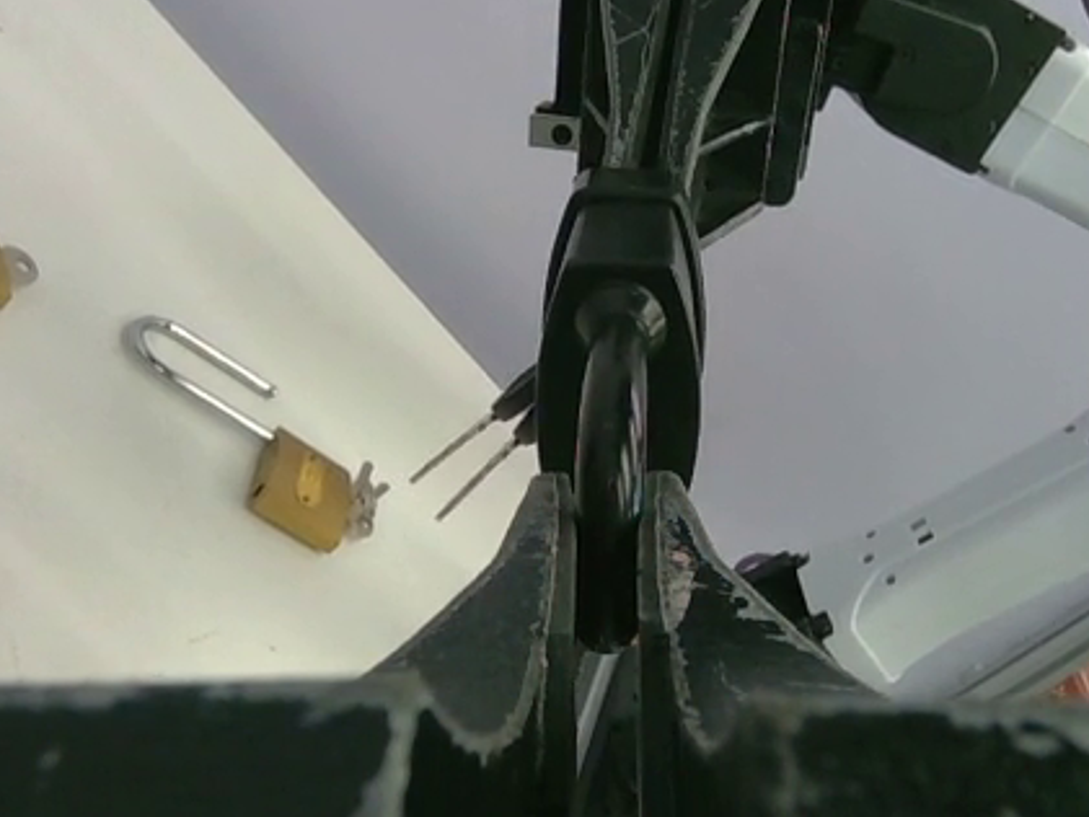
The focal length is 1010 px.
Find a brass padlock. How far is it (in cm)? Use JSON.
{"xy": [303, 492], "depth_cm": 47.5}
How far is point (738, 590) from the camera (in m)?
0.098
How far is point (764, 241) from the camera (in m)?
0.766
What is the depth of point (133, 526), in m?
0.403
